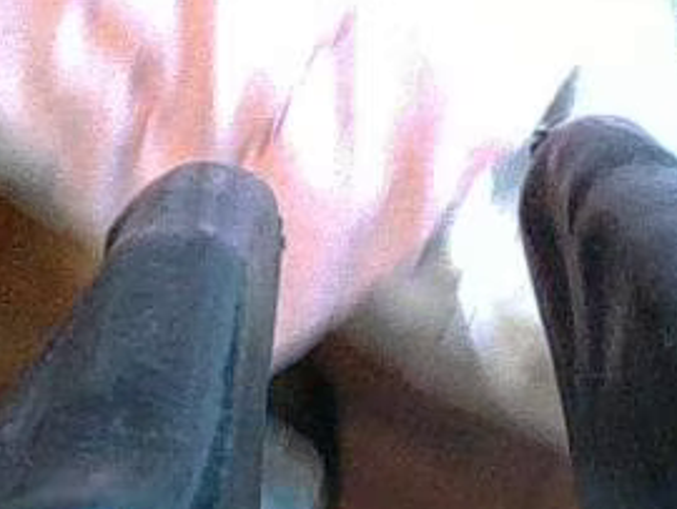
distance camera to the surface at x=302, y=91 ... 24.5 cm.
nearest pick (the surface at x=18, y=299, the surface at x=349, y=191) ... The surface at x=349, y=191.
the surface at x=593, y=224 distance from lens ... 8.0 cm.
the surface at x=129, y=21 distance from lens ... 24.8 cm.
the surface at x=445, y=282 observed depth ... 26.4 cm.
Euclidean distance the surface at x=302, y=91 to the surface at x=18, y=299 ... 49.3 cm.
camera-to-surface at x=224, y=86 distance ... 24.9 cm.
